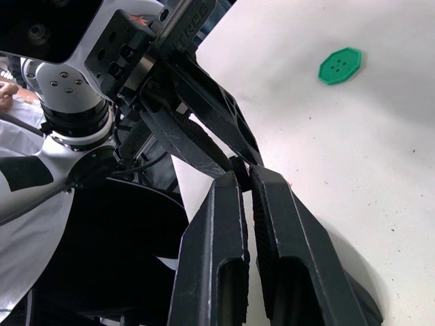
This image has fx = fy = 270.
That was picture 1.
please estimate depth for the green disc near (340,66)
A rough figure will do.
Roughly 29 centimetres.
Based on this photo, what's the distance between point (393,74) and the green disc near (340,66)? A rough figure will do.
Roughly 6 centimetres.
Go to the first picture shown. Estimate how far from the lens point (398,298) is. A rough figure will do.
Roughly 17 centimetres.
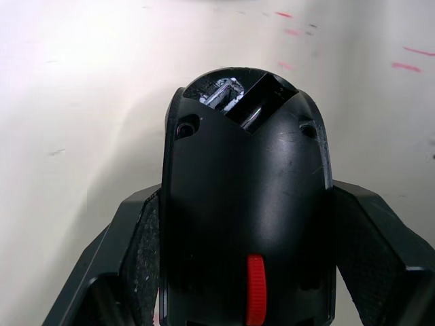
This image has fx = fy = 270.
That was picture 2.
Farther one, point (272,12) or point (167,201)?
Point (272,12).
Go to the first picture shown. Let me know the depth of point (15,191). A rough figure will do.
Roughly 26 centimetres.
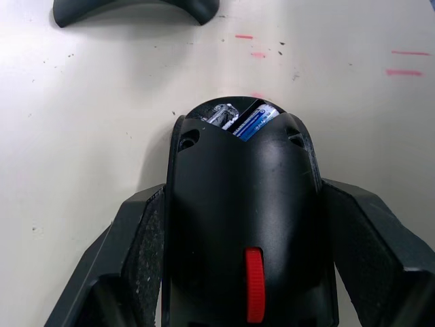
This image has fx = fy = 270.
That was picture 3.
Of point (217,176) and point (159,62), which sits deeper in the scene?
Point (159,62).
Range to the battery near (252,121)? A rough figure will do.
Roughly 10 centimetres.
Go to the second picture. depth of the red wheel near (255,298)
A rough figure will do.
Roughly 7 centimetres.
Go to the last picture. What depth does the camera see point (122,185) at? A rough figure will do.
Roughly 12 centimetres.
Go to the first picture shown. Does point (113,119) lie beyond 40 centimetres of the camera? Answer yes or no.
No.
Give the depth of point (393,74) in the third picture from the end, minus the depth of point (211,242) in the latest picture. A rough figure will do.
17 centimetres.
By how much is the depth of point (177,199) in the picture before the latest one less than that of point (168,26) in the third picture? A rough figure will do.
10 centimetres.
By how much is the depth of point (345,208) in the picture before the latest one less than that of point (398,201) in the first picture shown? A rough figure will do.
12 centimetres.
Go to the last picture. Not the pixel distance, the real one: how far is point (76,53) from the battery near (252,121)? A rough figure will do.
Roughly 13 centimetres.
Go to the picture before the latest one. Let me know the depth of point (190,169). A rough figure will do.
Roughly 8 centimetres.
